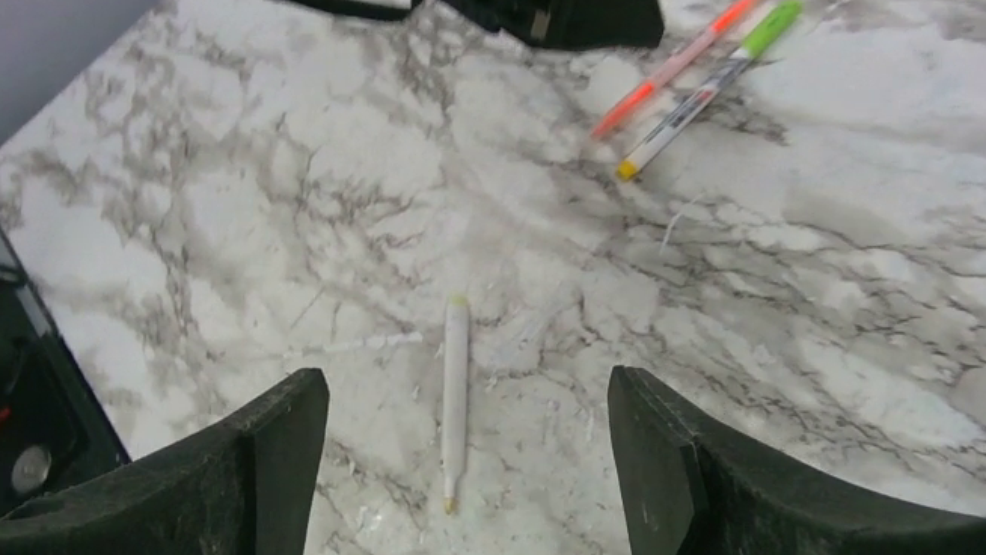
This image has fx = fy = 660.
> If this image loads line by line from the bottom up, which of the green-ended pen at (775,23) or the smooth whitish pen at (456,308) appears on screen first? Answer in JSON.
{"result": "the smooth whitish pen"}
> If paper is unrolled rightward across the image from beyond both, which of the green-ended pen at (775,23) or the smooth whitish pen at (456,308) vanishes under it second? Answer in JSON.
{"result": "the green-ended pen"}
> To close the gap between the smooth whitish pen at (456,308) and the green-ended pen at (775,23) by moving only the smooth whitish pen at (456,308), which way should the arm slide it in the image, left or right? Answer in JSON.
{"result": "right"}
